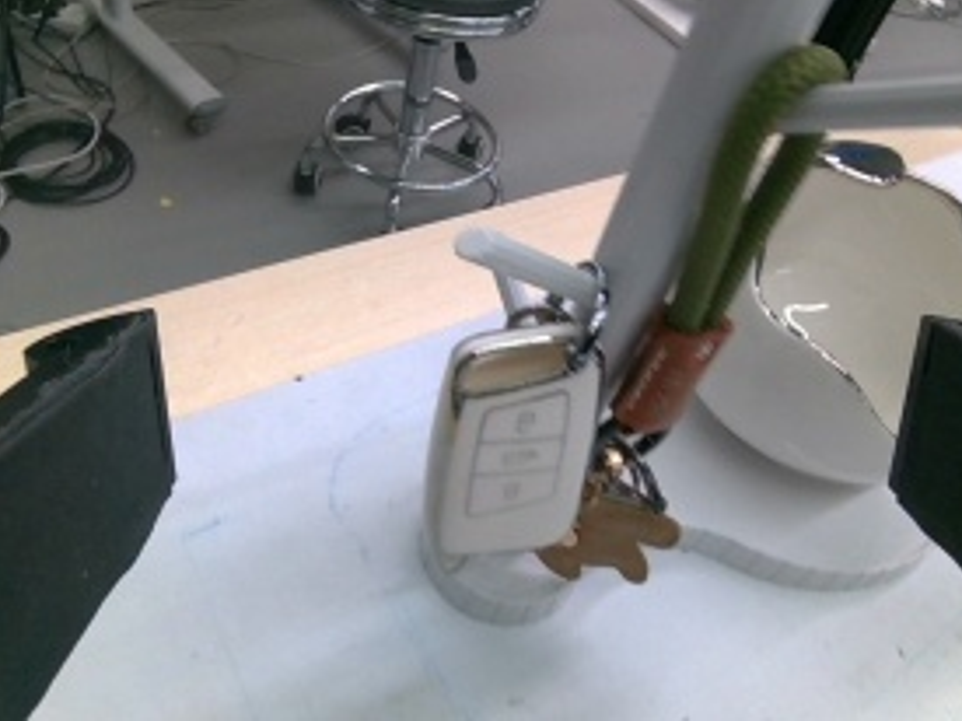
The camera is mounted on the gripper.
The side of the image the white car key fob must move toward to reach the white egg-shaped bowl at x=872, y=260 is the right.
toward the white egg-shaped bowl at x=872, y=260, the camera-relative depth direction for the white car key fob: farther
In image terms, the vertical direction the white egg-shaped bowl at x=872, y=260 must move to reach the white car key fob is down.
